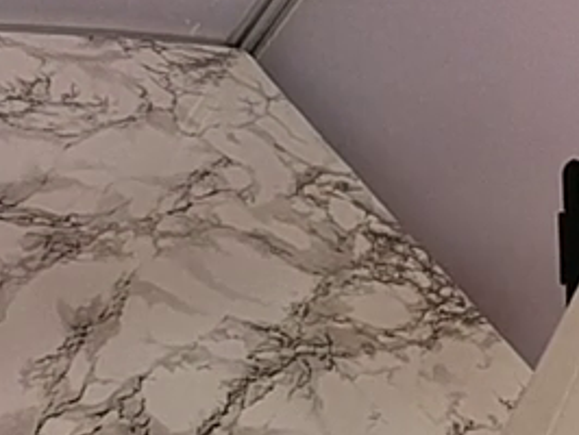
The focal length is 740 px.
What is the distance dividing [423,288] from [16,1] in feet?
1.547

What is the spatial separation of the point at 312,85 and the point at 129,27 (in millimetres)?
233

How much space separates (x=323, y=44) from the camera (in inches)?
33.86

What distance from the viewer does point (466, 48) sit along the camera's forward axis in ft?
2.474

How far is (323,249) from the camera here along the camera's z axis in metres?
0.647

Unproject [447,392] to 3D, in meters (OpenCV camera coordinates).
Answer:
(0.129, 0.146, 0.590)

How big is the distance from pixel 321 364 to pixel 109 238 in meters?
0.175

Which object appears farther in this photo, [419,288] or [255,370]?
[419,288]

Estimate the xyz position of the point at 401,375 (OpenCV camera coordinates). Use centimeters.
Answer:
(8.8, 12.6, 57.4)

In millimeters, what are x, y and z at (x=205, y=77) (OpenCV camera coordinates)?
(-89, -144, 756)

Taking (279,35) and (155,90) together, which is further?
(279,35)

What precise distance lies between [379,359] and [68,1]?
442mm

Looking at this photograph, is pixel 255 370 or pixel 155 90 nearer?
pixel 255 370

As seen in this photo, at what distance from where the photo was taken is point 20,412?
363 millimetres

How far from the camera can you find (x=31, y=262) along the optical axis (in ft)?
1.454

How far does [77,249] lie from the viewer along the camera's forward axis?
475 millimetres

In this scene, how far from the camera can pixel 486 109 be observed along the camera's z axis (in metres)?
0.748

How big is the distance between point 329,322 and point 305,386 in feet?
0.263

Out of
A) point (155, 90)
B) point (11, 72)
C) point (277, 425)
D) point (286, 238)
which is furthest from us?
point (155, 90)

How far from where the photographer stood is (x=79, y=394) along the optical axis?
39.3 centimetres

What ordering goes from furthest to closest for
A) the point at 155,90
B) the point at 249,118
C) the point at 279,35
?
the point at 279,35 → the point at 249,118 → the point at 155,90

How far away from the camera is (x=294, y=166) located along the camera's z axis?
2.400 ft

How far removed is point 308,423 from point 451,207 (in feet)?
1.232
